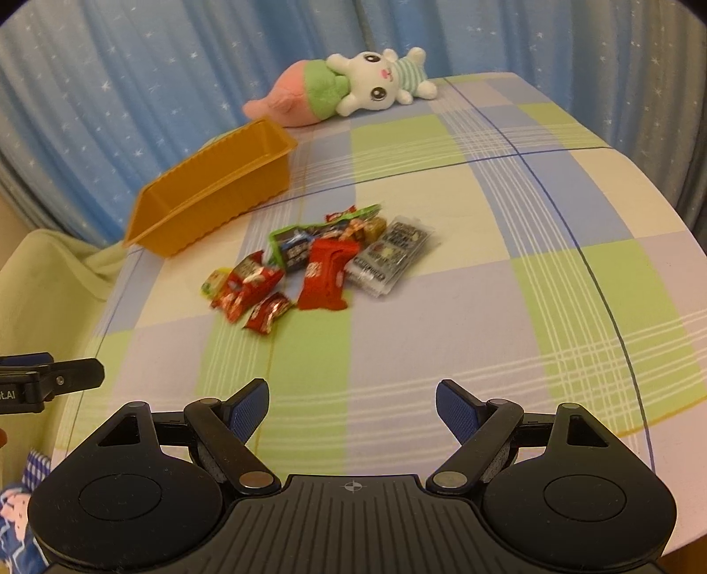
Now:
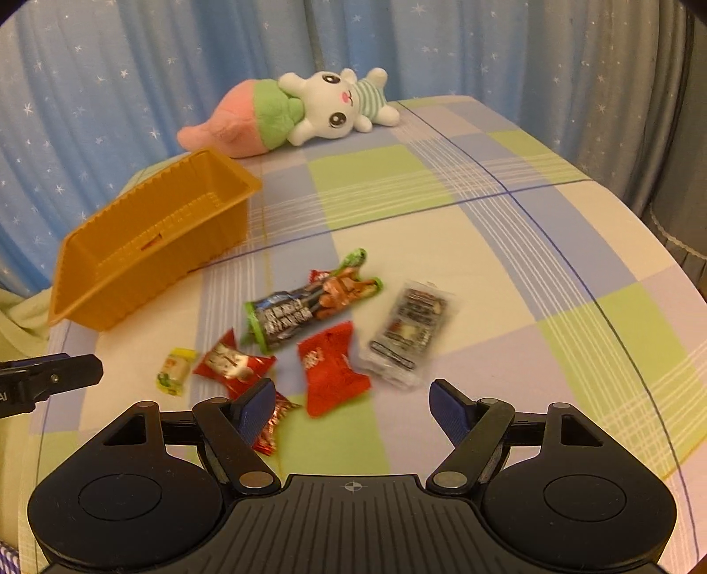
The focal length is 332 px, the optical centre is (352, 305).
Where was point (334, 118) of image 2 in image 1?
[375, 92]
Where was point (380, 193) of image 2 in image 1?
[403, 154]
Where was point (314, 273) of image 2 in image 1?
[331, 214]
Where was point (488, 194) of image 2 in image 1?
[498, 155]
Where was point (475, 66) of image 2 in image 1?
[522, 44]
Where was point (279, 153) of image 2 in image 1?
[330, 122]
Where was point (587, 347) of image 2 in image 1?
[558, 286]
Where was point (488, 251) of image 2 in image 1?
[483, 200]
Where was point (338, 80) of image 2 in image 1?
[378, 59]
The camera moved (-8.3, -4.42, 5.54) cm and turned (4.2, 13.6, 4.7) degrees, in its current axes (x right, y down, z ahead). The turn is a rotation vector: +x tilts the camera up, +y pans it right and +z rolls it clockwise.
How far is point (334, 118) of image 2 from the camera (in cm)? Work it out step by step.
Match in image 1: (375, 92)
Lens distortion: too large to triangulate
Estimated depth ≈ 46.8 cm
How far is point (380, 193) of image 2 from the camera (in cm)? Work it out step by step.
Match in image 1: (403, 154)
Lens distortion: too large to triangulate
Estimated depth ≈ 38.8 cm
